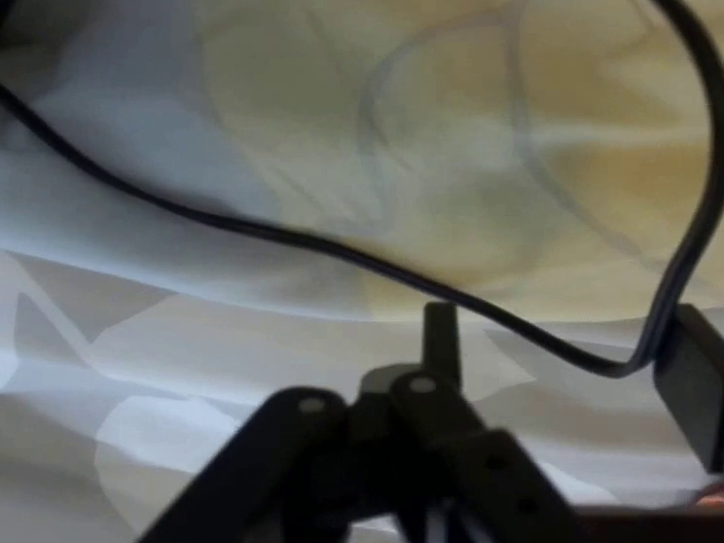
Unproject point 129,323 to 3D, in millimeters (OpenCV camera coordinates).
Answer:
(-98, 22, 313)

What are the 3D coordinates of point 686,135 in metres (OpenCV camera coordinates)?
(0.101, -0.042, 0.214)

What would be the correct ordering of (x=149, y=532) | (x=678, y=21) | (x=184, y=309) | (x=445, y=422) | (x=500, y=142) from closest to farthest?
(x=149, y=532)
(x=445, y=422)
(x=678, y=21)
(x=500, y=142)
(x=184, y=309)

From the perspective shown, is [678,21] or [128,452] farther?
[128,452]

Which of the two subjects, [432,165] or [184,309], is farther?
[184,309]

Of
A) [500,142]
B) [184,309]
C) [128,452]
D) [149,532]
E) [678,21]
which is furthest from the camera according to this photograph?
[128,452]

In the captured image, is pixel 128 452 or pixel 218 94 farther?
pixel 128 452

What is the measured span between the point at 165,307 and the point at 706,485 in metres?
0.291

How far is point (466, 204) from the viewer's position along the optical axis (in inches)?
8.71

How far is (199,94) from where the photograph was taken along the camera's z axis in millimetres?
215

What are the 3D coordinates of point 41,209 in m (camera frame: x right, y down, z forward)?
(-0.093, -0.018, 0.217)

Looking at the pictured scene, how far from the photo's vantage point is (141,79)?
8.58 inches

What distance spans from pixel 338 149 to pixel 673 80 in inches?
4.01

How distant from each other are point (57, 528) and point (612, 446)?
287 mm

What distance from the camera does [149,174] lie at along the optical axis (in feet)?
0.718

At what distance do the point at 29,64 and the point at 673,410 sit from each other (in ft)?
0.687

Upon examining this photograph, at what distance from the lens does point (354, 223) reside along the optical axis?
22.3 cm

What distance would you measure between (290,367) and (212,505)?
227 millimetres

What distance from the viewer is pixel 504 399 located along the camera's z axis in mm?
331

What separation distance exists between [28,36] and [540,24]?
15.7 centimetres

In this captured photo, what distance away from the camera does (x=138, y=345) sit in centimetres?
31.6

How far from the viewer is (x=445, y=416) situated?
114mm

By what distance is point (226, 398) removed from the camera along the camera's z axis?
0.331 meters
